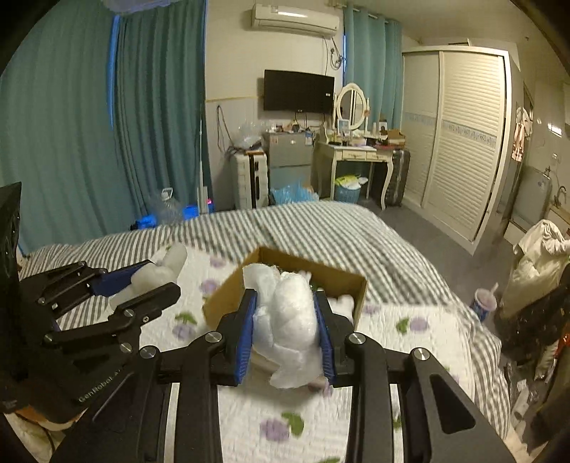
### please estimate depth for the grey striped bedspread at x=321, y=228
2.2ft.

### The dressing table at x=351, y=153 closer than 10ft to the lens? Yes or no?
Yes.

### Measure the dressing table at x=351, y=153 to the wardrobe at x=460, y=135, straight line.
3.9ft.

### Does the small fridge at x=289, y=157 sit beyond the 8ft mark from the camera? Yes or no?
No.

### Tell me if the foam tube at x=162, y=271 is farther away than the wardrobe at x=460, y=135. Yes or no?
No.

